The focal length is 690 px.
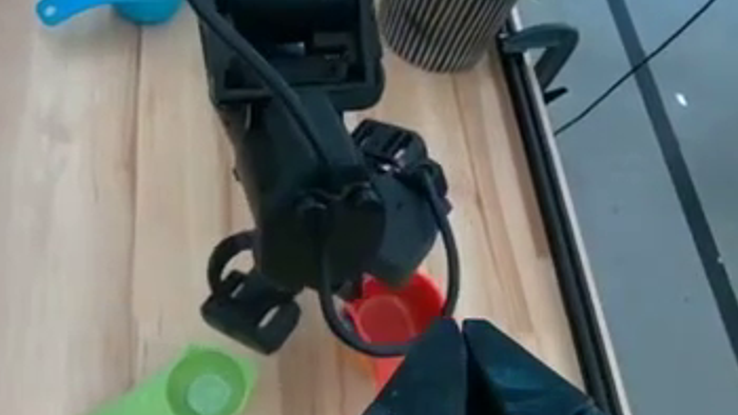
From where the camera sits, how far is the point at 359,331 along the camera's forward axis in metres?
0.535

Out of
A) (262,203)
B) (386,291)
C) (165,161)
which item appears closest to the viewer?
(262,203)

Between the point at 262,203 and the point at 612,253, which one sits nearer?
the point at 262,203

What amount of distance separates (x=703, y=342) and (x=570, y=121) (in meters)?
0.738

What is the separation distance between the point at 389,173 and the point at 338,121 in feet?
0.334

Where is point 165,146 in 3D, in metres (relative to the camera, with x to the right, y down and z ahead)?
(-0.182, -0.055, 0.625)

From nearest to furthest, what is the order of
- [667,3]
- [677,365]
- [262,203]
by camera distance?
[262,203], [677,365], [667,3]

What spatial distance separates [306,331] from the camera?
573mm

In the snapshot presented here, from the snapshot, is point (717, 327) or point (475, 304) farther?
point (717, 327)

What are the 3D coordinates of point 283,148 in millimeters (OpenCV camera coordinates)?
(-37, -26, 303)

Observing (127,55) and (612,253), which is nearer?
(127,55)

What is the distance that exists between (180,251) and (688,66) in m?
2.229

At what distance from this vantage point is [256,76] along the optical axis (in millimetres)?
307

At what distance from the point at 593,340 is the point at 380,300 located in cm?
21.8

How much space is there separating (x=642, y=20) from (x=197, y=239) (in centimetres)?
222.8

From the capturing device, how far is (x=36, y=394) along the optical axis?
19.63 inches

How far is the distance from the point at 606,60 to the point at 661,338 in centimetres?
95.8

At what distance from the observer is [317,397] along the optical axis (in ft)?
1.799

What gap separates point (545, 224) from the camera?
69.4 cm

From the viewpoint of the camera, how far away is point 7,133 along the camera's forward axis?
0.592 metres

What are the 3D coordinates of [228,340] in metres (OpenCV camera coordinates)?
(-0.112, 0.107, 0.553)

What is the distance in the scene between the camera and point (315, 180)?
29.1 cm

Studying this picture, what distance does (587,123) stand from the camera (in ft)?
6.778
